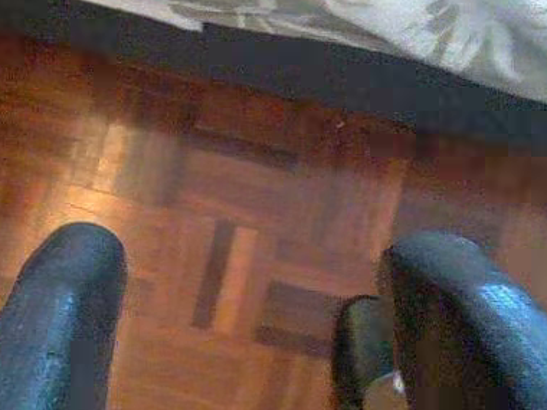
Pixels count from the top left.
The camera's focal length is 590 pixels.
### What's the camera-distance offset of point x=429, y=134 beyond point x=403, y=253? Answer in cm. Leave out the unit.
61.3

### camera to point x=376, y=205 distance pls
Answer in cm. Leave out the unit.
69.7

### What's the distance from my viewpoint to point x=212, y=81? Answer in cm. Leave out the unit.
69.1

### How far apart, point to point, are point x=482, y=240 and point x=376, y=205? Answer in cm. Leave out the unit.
13.3

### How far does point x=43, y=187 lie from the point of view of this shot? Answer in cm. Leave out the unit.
66.0

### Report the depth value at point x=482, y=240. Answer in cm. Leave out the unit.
70.7

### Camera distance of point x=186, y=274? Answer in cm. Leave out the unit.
66.9

